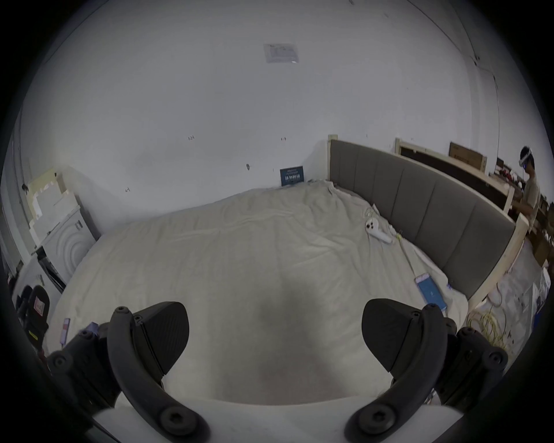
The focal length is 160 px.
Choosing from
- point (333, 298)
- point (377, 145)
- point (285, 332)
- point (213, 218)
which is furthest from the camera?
point (377, 145)

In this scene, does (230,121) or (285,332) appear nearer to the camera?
(285,332)

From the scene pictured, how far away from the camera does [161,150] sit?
2.805 ft

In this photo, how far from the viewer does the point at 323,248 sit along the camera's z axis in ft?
1.899

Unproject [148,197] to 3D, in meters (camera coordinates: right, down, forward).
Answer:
(-0.977, -0.181, 0.983)

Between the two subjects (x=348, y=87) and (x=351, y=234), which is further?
(x=348, y=87)

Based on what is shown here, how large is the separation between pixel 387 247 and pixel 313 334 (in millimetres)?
421

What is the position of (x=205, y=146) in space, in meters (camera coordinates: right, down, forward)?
(-0.469, -0.494, 0.939)

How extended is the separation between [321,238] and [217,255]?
1.368 ft

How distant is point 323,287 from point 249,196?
0.786 m

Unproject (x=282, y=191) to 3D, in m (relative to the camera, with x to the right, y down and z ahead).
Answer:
(0.033, -0.204, 1.070)

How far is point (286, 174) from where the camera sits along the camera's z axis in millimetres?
1175

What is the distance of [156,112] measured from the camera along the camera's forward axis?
2.336 feet

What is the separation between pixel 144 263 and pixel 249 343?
24.03 inches

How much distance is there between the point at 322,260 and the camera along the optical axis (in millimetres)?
535

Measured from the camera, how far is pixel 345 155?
875 mm

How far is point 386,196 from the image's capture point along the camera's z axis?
622 millimetres

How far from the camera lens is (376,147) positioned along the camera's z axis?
3.967 ft

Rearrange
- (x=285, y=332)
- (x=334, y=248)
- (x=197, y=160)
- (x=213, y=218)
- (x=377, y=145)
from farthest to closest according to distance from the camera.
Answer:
(x=377, y=145)
(x=197, y=160)
(x=213, y=218)
(x=334, y=248)
(x=285, y=332)

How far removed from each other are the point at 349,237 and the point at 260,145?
2.688 ft

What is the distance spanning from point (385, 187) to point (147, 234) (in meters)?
1.320

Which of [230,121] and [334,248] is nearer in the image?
[334,248]

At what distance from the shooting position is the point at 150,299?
431mm
